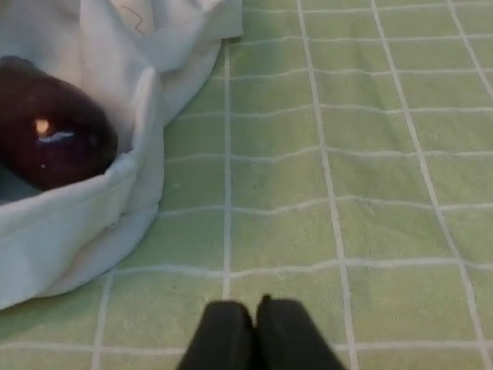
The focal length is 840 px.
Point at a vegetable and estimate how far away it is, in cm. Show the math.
Position in the image: (50, 135)
Opposite edges: (19, 175), (69, 84)
Size in pixels = √((69 − 19)² + (175 − 84)²) = 104 px
Actual size ≈ 4.3 cm
Distance from the camera = focal length × actual size ÷ size in pixels = 840 × 4.3 ÷ 104 = 34.7 cm
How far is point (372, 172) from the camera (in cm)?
41.3
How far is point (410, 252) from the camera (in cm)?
36.5
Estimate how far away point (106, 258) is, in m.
0.36
